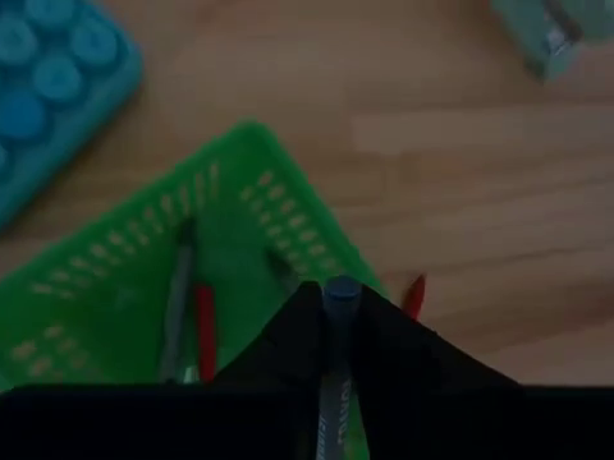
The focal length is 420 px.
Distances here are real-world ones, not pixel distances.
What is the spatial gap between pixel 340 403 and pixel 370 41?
0.197 m

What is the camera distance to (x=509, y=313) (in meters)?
0.245

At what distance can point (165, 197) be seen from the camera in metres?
0.144

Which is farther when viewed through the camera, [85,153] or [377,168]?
[377,168]

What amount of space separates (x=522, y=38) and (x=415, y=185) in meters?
0.123

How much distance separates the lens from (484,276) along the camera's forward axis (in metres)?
0.241

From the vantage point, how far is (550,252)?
25.8 cm

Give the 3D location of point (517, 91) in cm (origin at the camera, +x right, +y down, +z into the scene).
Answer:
(13.1, -8.6, 25.9)

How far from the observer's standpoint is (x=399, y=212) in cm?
22.6

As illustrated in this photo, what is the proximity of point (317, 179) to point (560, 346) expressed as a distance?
18.6cm

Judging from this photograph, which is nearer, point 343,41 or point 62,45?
point 62,45

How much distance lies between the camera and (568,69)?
275 millimetres

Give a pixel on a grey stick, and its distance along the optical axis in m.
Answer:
(338, 334), 0.093 m

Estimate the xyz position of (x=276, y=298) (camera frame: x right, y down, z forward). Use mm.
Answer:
(-14, 33, 198)

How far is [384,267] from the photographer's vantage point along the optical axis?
221mm

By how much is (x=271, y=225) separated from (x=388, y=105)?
10.2cm

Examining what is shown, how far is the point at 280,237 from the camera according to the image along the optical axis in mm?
182

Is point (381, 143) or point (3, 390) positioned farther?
point (381, 143)
